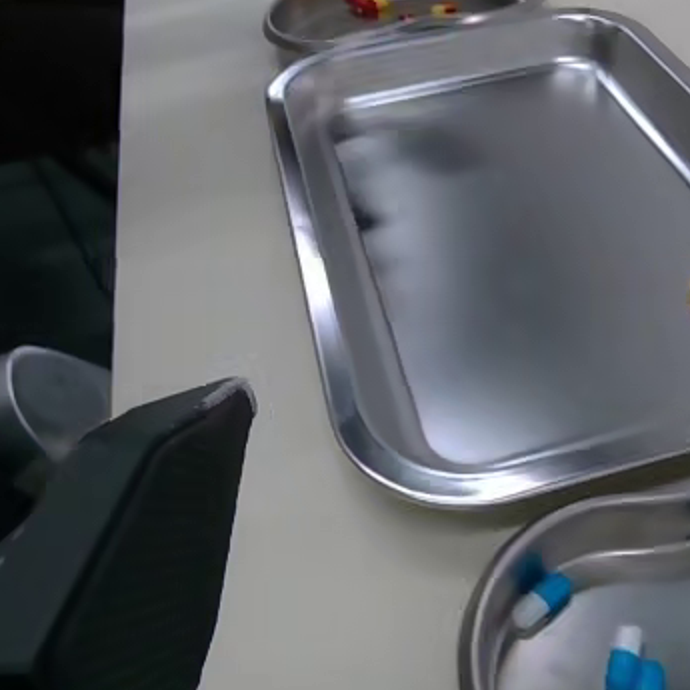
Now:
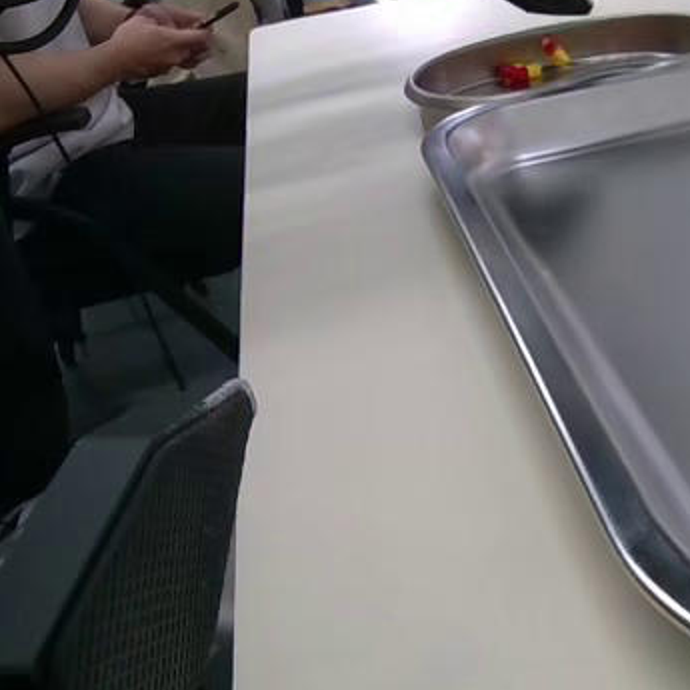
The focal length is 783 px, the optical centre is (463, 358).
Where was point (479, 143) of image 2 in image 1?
[313, 89]
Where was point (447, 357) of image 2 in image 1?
[269, 281]
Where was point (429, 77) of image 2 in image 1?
[283, 10]
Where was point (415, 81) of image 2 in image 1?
[270, 16]
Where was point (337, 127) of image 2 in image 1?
[204, 48]
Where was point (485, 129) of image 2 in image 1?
[319, 77]
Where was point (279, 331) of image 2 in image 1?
[147, 254]
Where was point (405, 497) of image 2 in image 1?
hidden
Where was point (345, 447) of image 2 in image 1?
[191, 349]
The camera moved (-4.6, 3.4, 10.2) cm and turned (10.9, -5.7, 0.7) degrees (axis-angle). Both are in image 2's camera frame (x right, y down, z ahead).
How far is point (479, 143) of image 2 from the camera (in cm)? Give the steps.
Match in image 1: (313, 89)
Lens distortion: small
Corrected for the turn = (313, 89) rotated by (-10.9, 5.7, -0.7) degrees = (395, 251)
Shift in y = 251 - 143 = 108 px
Pixels from centre = 251 - 358 = -107 px
Depth = (focal length * move down - pixels from centre * move ahead) / shift = (783 * 3.4 - (-107) * 10.2) / 108 = (2662.2 - (-1091.4)) / 108 = 3753.6 / 108 = 34.8 cm
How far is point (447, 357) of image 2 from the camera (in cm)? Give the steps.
Match in image 1: (269, 281)
Lens distortion: small
Corrected for the turn = (269, 281) rotated by (-10.9, 5.7, -0.7) degrees = (350, 432)
Shift in x = 350 - 447 = -97 px
Pixels from centre = 350 - 463 = -113 px
Depth = (focal length * move right - pixels from centre * move ahead) / shift = (783 * (-4.6) - (-113) * 10.2) / (-97) = (-3601.8 - (-1152.6)) / (-97) = -2449.2 / (-97) = 25.2 cm
